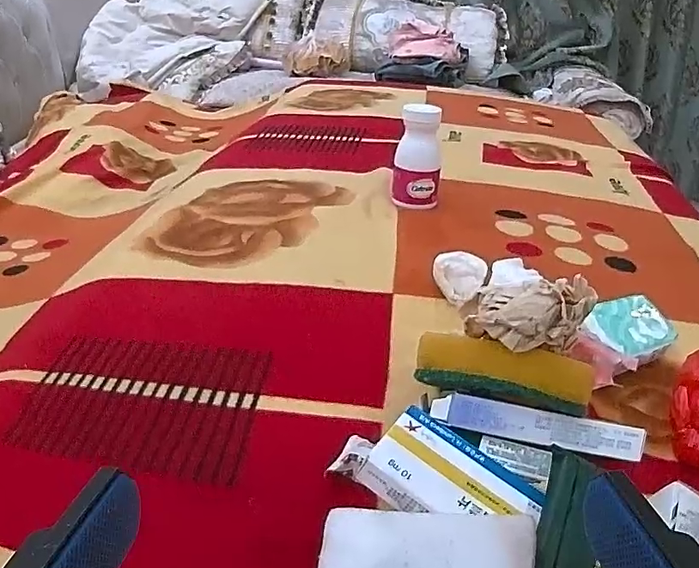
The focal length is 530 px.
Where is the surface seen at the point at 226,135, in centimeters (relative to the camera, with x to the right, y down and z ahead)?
(-23.9, -29.0, 98.5)

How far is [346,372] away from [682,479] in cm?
22.9

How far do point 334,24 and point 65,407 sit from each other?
1.64m

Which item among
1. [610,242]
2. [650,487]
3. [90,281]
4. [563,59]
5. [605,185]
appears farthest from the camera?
[563,59]

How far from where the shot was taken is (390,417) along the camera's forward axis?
0.31 m

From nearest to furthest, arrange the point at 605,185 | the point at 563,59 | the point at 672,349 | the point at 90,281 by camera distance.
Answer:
1. the point at 672,349
2. the point at 90,281
3. the point at 605,185
4. the point at 563,59

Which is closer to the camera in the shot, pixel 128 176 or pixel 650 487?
pixel 650 487

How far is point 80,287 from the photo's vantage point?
427mm

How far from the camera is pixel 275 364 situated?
346 mm

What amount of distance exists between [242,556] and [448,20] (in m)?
1.70

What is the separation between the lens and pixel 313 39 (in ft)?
5.20

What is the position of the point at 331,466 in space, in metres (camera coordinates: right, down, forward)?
(-0.010, 0.099, 0.276)

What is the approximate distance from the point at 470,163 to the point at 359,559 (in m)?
0.59

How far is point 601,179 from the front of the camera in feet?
2.25

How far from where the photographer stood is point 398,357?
356 millimetres

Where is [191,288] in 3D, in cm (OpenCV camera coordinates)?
(-12.9, 0.2, 42.0)

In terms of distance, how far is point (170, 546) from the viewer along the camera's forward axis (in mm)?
227

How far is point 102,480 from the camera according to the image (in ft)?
0.31

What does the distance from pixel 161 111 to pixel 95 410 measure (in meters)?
0.92

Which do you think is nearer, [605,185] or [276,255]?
[276,255]

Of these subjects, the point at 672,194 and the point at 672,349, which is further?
the point at 672,194

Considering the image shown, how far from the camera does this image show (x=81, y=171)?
733 mm

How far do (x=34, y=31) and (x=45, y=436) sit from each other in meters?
1.44
